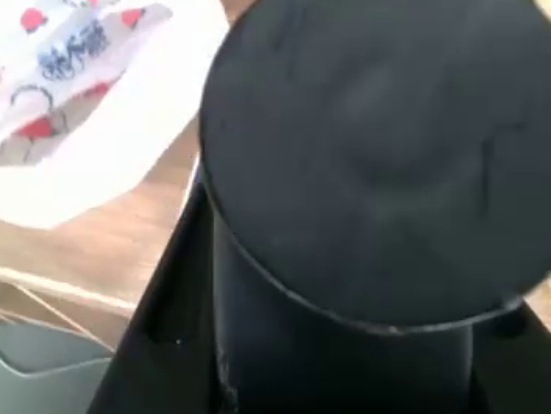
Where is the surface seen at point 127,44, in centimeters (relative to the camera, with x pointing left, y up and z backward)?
(17.4, 19.1, -59.6)

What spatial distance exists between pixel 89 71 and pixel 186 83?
0.451 feet

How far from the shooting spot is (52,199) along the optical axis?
1.535 ft

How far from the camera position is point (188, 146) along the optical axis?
600mm

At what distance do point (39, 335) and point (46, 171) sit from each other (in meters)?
0.853

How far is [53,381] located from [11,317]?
172mm

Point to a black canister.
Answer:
(392, 167)

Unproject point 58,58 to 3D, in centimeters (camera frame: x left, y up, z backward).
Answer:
(25.1, 17.2, -58.4)

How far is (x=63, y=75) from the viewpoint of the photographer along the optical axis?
1.932ft

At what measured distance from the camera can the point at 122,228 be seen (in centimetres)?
55.4

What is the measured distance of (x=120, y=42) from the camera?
598mm

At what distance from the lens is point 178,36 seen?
0.519m

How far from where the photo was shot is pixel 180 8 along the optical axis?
0.528m

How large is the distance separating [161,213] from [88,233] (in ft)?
0.268

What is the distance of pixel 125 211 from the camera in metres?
0.563
